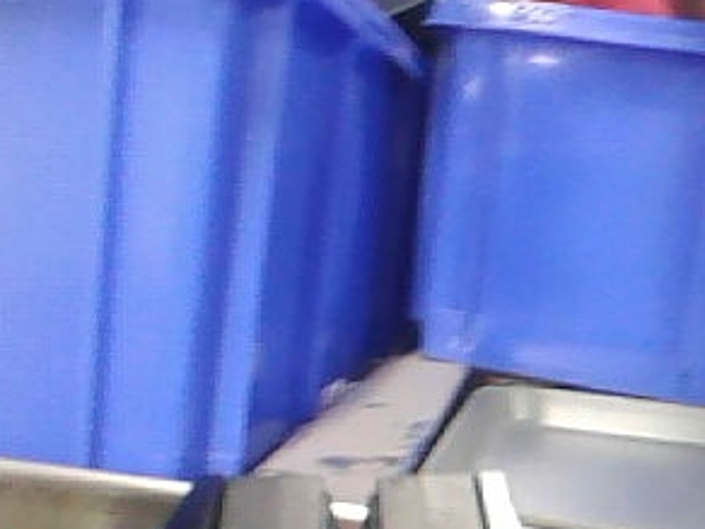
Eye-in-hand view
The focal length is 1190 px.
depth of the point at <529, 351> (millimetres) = 566
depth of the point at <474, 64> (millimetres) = 558
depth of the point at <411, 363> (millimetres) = 552
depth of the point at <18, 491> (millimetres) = 302
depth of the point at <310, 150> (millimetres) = 379
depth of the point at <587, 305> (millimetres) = 560
